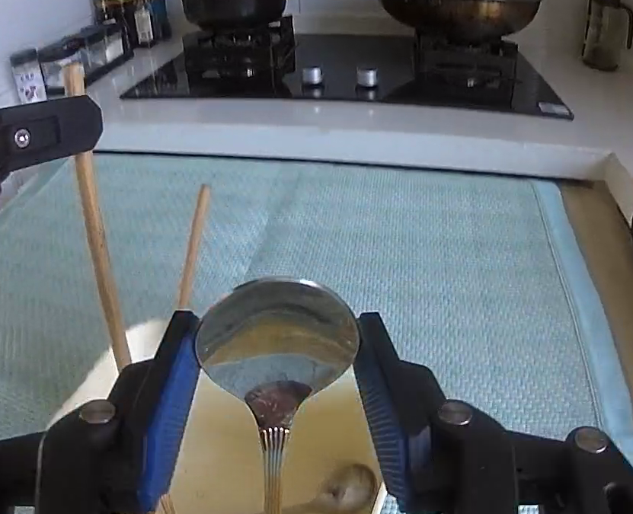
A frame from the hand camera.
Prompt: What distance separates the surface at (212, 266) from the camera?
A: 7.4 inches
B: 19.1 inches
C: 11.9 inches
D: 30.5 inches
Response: B

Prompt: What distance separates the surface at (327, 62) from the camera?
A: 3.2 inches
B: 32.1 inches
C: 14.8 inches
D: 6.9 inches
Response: B

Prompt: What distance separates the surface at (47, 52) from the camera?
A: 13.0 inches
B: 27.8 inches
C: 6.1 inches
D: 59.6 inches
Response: B

